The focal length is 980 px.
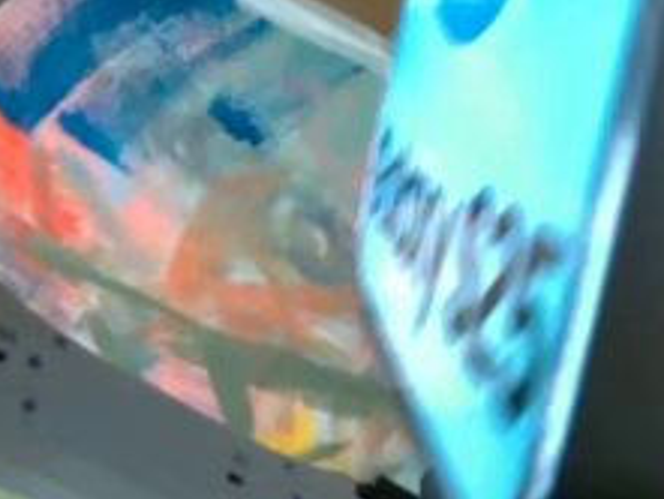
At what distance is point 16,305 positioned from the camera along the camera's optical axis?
0.390 meters

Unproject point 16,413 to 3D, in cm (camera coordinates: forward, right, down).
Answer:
(37.4, -11.6, 6.2)

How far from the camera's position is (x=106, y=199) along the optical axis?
3.557 feet

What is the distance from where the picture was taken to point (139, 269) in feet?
3.763

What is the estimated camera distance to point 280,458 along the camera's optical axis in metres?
0.428

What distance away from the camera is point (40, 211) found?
1.110m

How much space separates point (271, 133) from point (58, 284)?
359 mm

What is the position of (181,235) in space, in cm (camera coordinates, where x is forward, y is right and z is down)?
(110.0, -16.1, -1.3)

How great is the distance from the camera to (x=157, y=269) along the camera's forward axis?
1142mm

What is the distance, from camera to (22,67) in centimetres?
98.8

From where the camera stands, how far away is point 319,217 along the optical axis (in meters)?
1.052

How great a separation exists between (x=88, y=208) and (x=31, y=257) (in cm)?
11.5

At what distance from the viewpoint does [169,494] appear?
1.288ft

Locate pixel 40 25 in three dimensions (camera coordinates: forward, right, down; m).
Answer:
(0.954, -0.266, -0.206)
